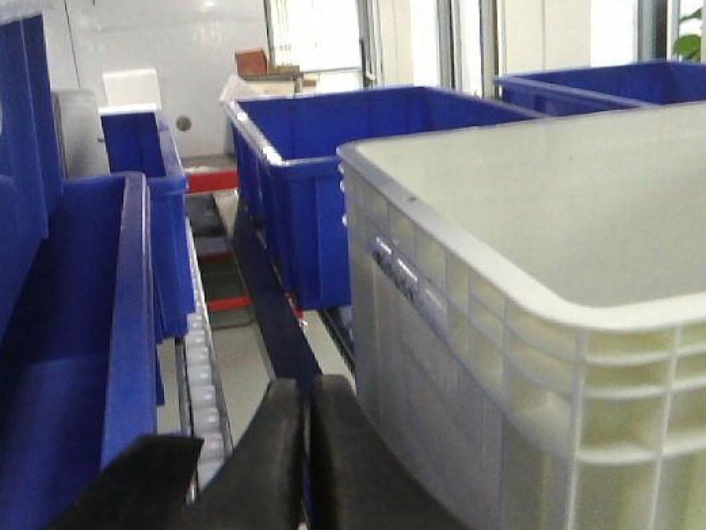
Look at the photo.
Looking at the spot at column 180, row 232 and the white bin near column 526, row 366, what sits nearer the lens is the white bin near column 526, row 366.
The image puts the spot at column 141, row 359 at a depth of 29 centimetres.
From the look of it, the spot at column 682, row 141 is 52 centimetres from the camera.
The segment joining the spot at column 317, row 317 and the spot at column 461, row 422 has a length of 41 centimetres.
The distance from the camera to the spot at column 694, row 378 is 21 centimetres.
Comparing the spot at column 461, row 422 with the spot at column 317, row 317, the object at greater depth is the spot at column 317, row 317.
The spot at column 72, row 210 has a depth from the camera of 65 centimetres.
